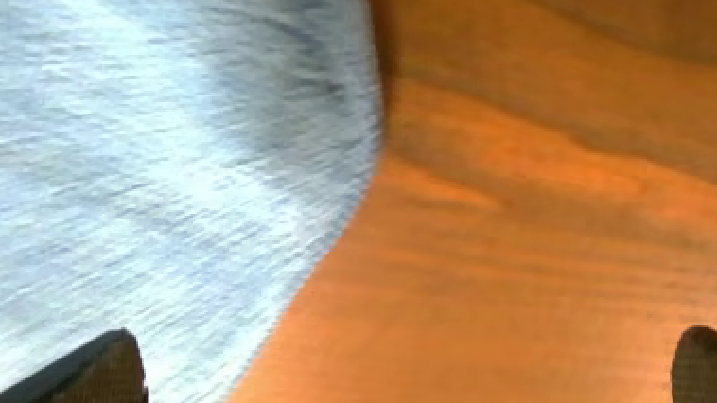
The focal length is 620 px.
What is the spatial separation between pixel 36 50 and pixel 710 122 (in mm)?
155

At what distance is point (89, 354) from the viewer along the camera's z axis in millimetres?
87

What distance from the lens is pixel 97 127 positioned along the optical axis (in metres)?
0.134

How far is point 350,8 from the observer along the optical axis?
0.422 feet

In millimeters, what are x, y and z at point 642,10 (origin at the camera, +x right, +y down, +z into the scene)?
(65, -44, 134)

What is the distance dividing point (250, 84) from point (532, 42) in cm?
6.4

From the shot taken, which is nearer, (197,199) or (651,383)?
(197,199)

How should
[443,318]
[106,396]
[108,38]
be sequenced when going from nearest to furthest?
[106,396]
[108,38]
[443,318]

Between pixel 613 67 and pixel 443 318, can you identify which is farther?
pixel 443 318

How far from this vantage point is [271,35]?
130mm

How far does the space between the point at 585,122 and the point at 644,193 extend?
0.090 feet

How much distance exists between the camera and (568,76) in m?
0.139

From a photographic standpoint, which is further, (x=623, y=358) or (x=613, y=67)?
(x=623, y=358)

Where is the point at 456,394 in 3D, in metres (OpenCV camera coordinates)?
(0.028, 0.054, 0.177)

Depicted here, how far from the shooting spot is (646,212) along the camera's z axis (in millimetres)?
157

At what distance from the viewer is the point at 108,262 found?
149 millimetres

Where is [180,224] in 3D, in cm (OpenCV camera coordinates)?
(-4.1, 0.5, 14.6)

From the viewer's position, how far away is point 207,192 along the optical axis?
143 mm

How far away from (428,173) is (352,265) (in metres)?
0.030

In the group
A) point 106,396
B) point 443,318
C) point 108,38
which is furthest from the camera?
point 443,318

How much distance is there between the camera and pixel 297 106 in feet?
0.450

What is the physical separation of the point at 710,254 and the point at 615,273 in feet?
0.091

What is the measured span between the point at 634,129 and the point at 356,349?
0.091m
